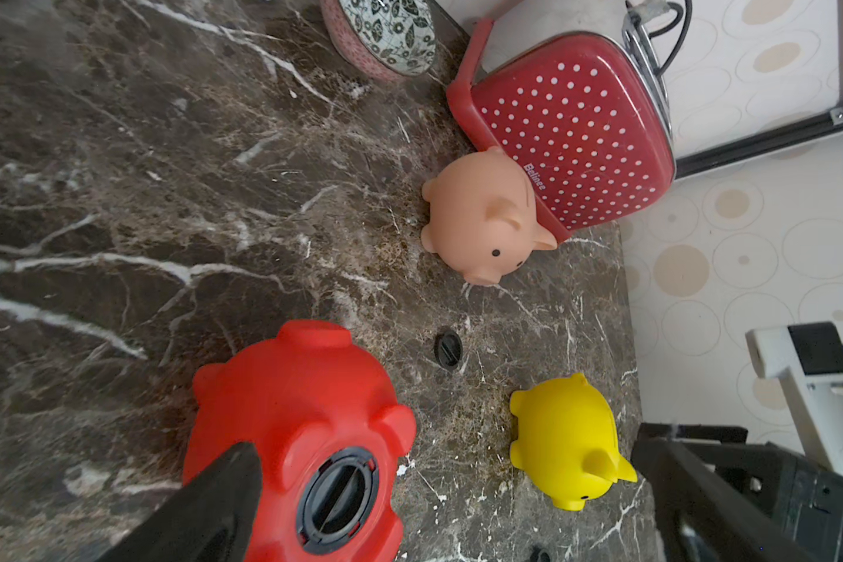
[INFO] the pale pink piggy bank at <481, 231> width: 11.5 centimeters
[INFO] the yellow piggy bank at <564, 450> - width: 11.5 centimeters
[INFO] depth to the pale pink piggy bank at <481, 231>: 34.2 centimeters
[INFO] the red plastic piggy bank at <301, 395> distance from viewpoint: 18.1 centimeters
